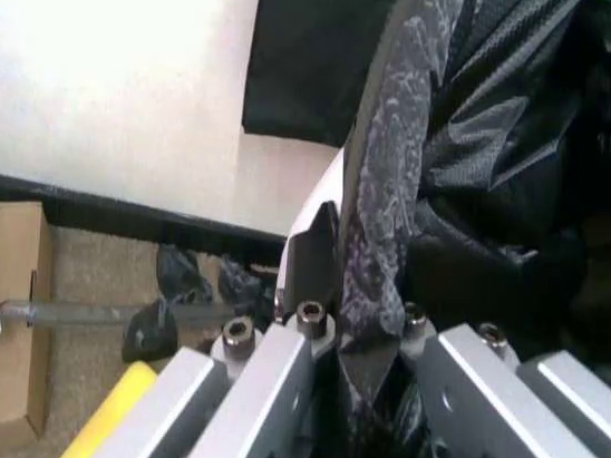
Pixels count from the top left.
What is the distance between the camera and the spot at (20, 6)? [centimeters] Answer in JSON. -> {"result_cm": 30.1}
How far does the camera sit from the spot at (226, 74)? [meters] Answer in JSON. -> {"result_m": 0.351}
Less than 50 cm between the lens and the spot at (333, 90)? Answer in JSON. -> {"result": true}
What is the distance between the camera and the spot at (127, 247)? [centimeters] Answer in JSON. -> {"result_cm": 46.8}
